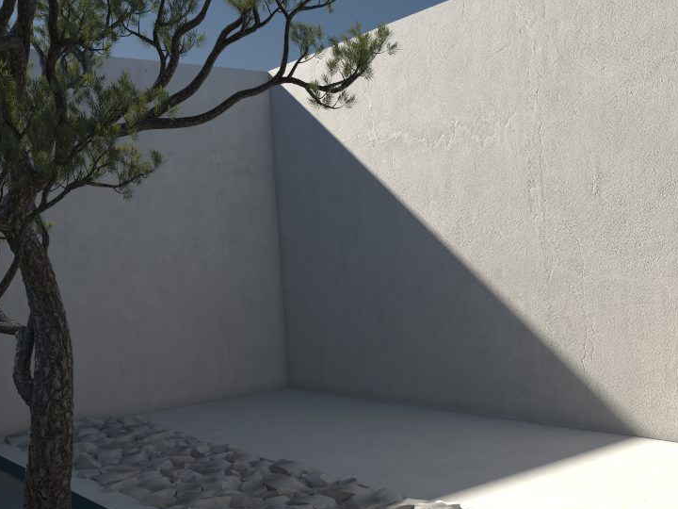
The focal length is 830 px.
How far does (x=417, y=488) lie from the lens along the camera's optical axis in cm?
389

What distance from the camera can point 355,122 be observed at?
6433mm

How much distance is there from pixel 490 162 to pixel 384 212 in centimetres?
104

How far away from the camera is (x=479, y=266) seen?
5544 mm

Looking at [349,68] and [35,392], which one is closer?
[349,68]

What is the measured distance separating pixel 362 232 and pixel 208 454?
2.32 meters

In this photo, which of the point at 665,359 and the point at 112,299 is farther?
the point at 112,299

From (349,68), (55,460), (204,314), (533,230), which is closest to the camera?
(349,68)

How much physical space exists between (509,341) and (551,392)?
423 millimetres

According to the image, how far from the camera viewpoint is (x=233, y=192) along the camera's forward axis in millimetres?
7010

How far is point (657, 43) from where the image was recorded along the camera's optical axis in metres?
4.55

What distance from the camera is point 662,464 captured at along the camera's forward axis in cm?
410

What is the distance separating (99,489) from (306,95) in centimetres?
383

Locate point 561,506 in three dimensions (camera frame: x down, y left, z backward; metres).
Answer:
(1.06, -0.94, -3.51)

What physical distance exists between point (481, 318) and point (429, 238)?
2.30ft

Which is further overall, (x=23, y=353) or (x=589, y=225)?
(x=589, y=225)

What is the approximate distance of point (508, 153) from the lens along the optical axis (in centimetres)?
533

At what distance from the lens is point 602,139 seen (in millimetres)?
4824

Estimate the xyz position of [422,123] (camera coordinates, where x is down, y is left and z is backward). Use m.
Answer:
(-0.90, -0.57, -5.89)

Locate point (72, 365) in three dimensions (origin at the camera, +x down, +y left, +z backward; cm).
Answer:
(41, 100, -306)

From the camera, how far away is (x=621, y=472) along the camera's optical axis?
157 inches

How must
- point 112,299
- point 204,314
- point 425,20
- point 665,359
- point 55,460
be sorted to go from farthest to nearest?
point 204,314, point 112,299, point 425,20, point 665,359, point 55,460

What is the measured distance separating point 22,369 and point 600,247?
327 cm
